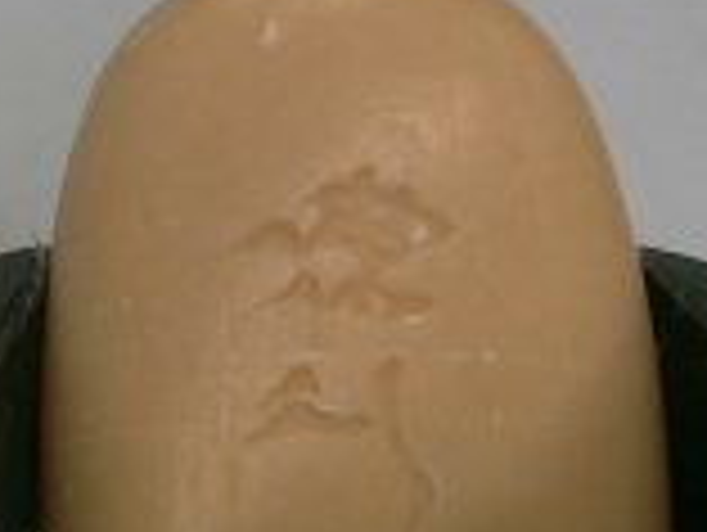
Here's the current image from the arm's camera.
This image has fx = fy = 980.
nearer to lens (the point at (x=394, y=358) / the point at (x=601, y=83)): the point at (x=394, y=358)
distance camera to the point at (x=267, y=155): 82 mm
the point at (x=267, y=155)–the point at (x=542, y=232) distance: 24 mm
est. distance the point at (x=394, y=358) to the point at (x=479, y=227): 14 mm
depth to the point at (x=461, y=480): 75 mm
